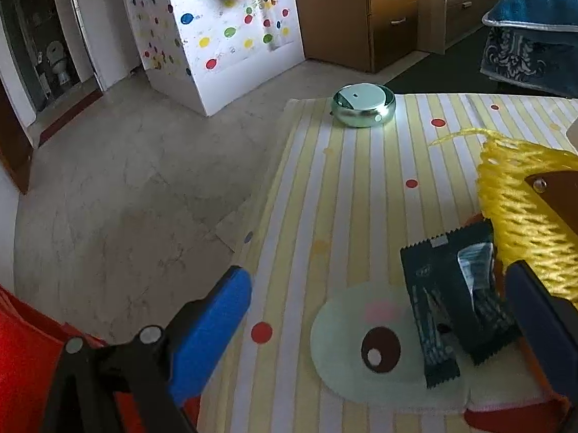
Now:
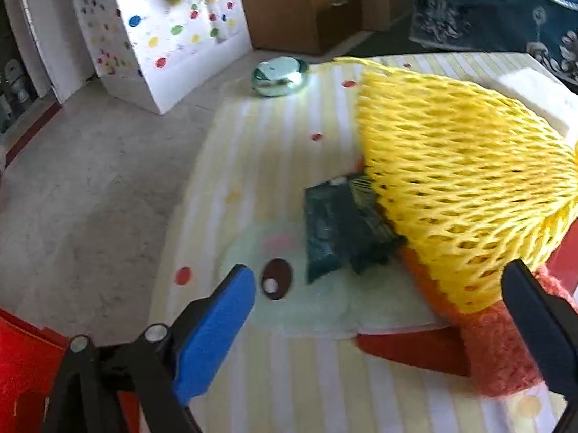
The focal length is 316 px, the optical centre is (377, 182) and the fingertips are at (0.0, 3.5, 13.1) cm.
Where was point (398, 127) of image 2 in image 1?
[526, 209]
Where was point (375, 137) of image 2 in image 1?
[507, 219]
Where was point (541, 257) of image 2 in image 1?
out of view
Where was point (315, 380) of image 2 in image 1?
out of view
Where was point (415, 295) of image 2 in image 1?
[525, 371]
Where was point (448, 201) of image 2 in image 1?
[577, 286]
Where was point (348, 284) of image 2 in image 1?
[460, 361]
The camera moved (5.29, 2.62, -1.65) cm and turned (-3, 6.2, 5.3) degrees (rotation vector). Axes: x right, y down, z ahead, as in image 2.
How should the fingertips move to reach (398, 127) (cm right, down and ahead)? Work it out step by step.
Match in image 1: (526, 209)
Lens distortion: too large to triangulate
Estimated depth ≈ 17.9 cm
Right of the camera = (x - centre x) × depth / focal length = (398 - 377) × 17.9 / 316 = 1.2 cm
Down from the camera = (y - centre y) × depth / focal length = (127 - 182) × 17.9 / 316 = -3.1 cm
From the fingertips = (right, down, depth) - fingertips = (1.2, -3.1, 17.9) - (0.0, 3.5, 13.1) = (1.2, -6.6, 4.8) cm
Between the fingers? no
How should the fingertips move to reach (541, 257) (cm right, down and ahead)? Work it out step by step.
Match in image 1: out of view, so can't triangulate
Estimated depth ≈ 14.8 cm
Right of the camera ≈ 8.7 cm
Down from the camera ≈ 4.0 cm
From the fingertips = (right, down, depth) - fingertips = (8.7, 4.0, 14.8) - (0.0, 3.5, 13.1) = (8.7, 0.5, 1.7) cm
Between the fingers? no
